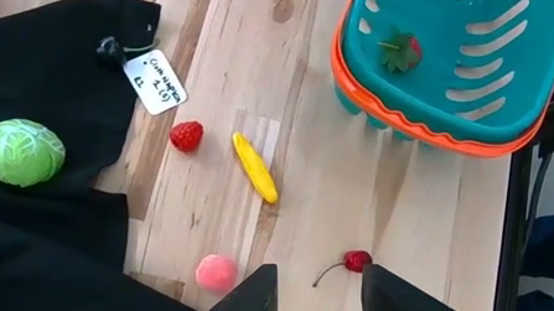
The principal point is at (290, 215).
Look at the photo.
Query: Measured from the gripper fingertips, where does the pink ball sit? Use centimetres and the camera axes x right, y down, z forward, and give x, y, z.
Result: (-6.6, 2.3, 20.2)
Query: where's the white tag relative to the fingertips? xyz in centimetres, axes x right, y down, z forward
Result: (-12.7, -13.8, 22.8)
